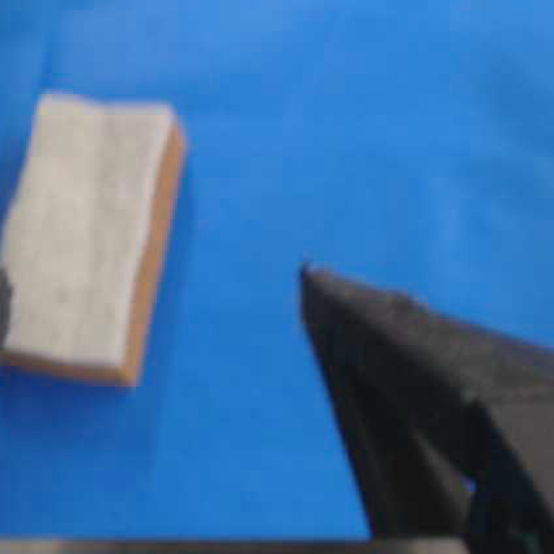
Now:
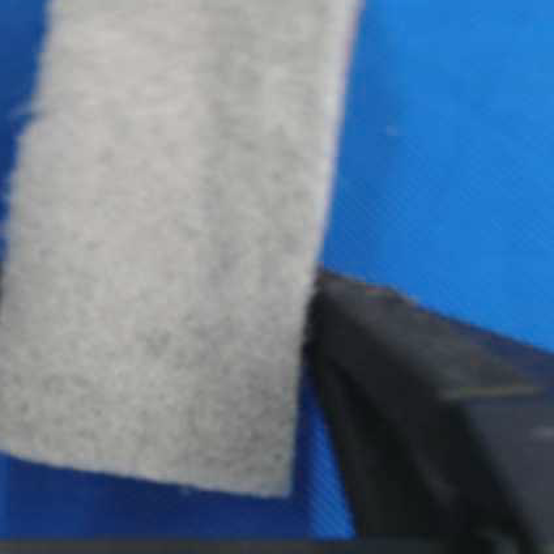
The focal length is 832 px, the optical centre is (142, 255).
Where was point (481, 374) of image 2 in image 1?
on the gripper
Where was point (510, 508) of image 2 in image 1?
on the gripper
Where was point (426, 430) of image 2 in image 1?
on the gripper
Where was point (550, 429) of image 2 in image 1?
on the gripper
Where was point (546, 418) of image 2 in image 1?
on the gripper
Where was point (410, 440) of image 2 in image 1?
on the gripper
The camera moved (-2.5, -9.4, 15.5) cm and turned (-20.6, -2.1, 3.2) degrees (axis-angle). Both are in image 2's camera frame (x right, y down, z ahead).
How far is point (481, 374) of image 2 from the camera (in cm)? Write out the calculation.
Same point in image 1: it moves with the camera, so can't triangulate
Estimated depth ≈ 10.0 cm
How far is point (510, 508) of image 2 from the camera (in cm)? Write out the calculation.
Same point in image 1: it moves with the camera, so can't triangulate
Estimated depth ≈ 8.4 cm
